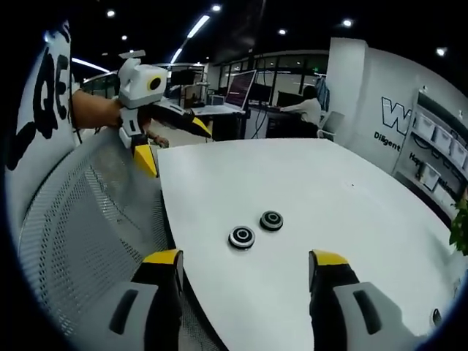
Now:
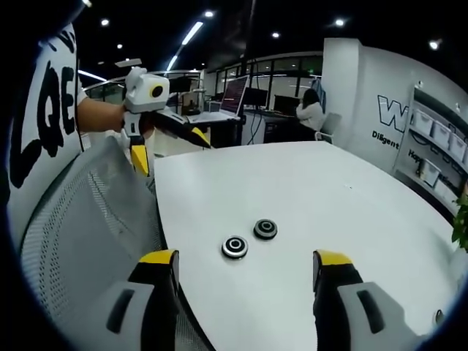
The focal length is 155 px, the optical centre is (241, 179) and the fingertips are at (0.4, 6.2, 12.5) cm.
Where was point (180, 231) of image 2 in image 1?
[185, 223]
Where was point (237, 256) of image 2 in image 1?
[244, 247]
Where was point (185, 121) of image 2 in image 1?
[185, 112]
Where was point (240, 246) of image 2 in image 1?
[247, 236]
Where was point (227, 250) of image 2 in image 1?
[234, 240]
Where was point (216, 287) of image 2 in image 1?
[222, 277]
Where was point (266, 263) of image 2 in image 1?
[272, 255]
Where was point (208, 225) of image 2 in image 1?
[214, 216]
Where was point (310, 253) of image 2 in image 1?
[307, 253]
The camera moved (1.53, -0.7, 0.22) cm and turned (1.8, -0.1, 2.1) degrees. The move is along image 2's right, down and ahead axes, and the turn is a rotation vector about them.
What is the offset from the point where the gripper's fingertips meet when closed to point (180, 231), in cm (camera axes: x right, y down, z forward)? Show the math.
Same point in image 1: (185, 223)
Lens distortion: small
Without the rotation = (185, 223) rotated by (-1.8, 0.1, -2.1) degrees = (187, 230)
Parallax in x = 187 - 180 = 7 px, too small to triangulate
Depth ≈ 26.7 cm
Right of the camera ≈ -11.5 cm
Down from the camera ≈ 9.8 cm
Offset = (right, down, depth) - fingertips = (-11.5, 9.8, 26.7) - (0.4, 6.2, 12.5) = (-11.9, 3.6, 14.2) cm
Between the fingers? no
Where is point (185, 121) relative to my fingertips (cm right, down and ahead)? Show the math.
Same point in image 1: (185, 112)
Lens distortion: too large to triangulate
Depth ≈ 26.7 cm
Right of the camera ≈ -10.7 cm
Down from the camera ≈ -11.1 cm
Offset = (right, down, depth) - fingertips = (-10.7, -11.1, 26.7) - (0.4, 6.2, 12.5) = (-11.1, -17.3, 14.2) cm
Between the fingers? no
